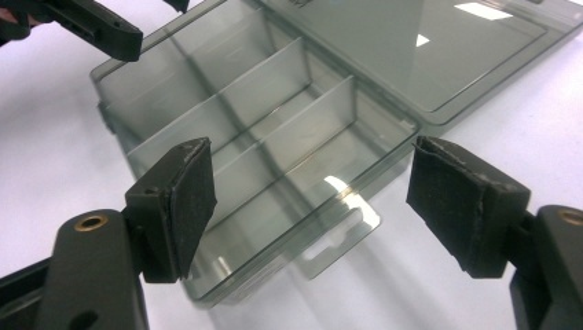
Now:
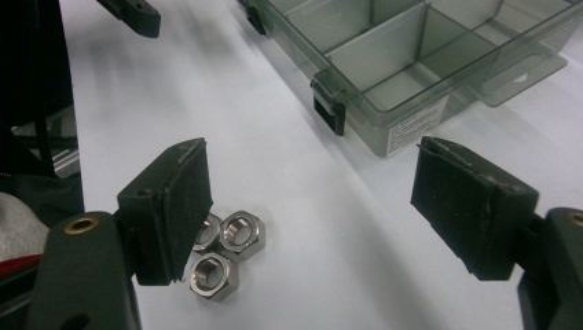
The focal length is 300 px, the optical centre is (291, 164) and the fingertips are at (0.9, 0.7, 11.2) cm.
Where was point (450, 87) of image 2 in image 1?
[275, 251]
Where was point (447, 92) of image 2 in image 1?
[275, 256]
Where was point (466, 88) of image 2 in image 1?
[288, 252]
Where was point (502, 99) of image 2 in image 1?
[317, 270]
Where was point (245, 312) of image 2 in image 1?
out of view
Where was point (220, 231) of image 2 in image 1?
out of view
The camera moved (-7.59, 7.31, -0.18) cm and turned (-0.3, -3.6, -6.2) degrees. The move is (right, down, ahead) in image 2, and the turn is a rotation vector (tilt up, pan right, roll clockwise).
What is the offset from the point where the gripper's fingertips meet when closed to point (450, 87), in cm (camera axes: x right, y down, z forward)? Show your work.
In image 1: (275, 251)
Lens distortion: small
With the camera's turn undone = (275, 251) rotated by (0.3, 3.6, 6.2) degrees = (285, 248)
Shift in x = 285 - 450 = -165 px
Pixels from centre = 285 - 291 = -6 px
Depth = (focal length * move right - pixels from centre * move ahead) / shift = (300 * (-7.59) - (-6) * (-0.18)) / (-165) = (-2277 - 1.08) / (-165) = -2278.08 / (-165) = 13.8 cm
Right of the camera = (x - centre x) * depth / focal length = (450 - 291) * 13.8 / 300 = 7.3 cm
Down from the camera = (y - centre y) * depth / focal length = (87 - 164) * 13.8 / 300 = -3.5 cm
Offset = (right, down, depth) - fingertips = (7.3, -3.5, 13.8) - (0.9, 0.7, 11.2) = (6.4, -4.2, 2.6) cm
If I closed now, would that point be between the fingertips? no
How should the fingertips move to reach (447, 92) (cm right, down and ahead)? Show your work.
In image 1: (275, 256)
Lens distortion: small
With the camera's turn undone = (275, 256) rotated by (0.3, 3.6, 6.2) degrees = (284, 253)
Shift in x = 284 - 447 = -163 px
Pixels from centre = 284 - 291 = -7 px
Depth = (focal length * move right - pixels from centre * move ahead) / shift = (300 * (-7.59) - (-7) * (-0.18)) / (-163) = (-2277 - 1.26) / (-163) = -2278.26 / (-163) = 14.0 cm
Right of the camera = (x - centre x) * depth / focal length = (447 - 291) * 14.0 / 300 = 7.3 cm
Down from the camera = (y - centre y) * depth / focal length = (92 - 164) * 14.0 / 300 = -3.4 cm
Offset = (right, down, depth) - fingertips = (7.3, -3.4, 14.0) - (0.9, 0.7, 11.2) = (6.4, -4.1, 2.8) cm
If I closed now, would that point be between the fingertips? no
